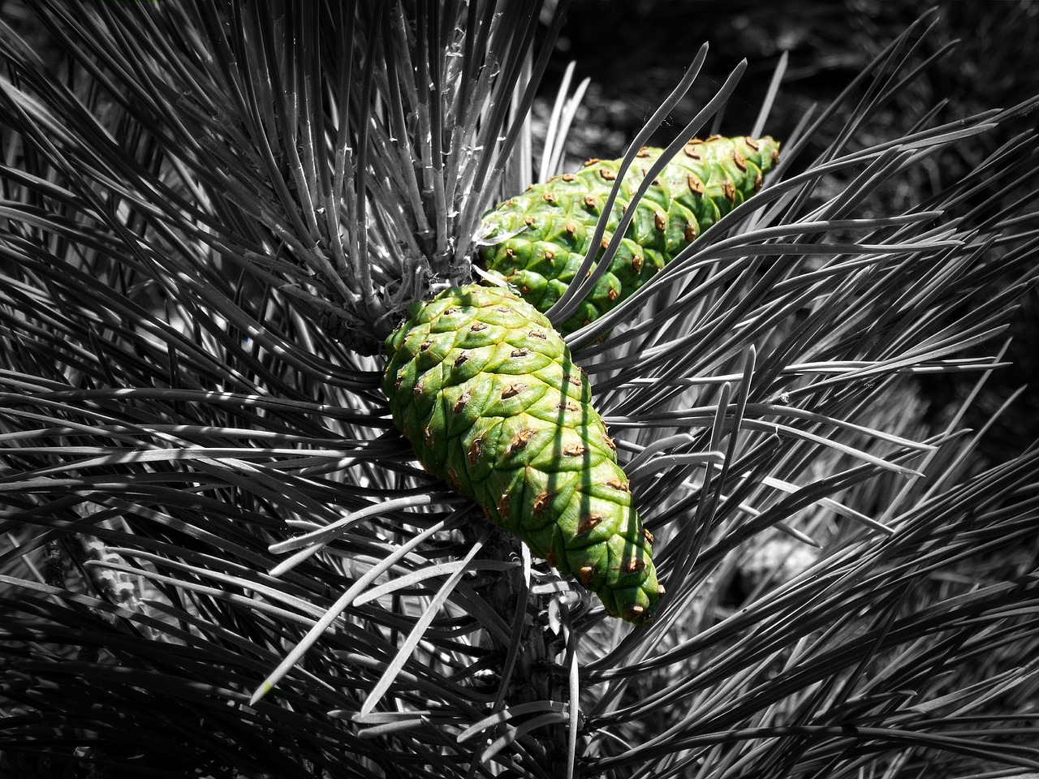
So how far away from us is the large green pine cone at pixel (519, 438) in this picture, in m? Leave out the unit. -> 0.250
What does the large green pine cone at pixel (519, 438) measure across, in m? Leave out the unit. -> 0.031
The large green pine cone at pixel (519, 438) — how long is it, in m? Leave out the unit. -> 0.070
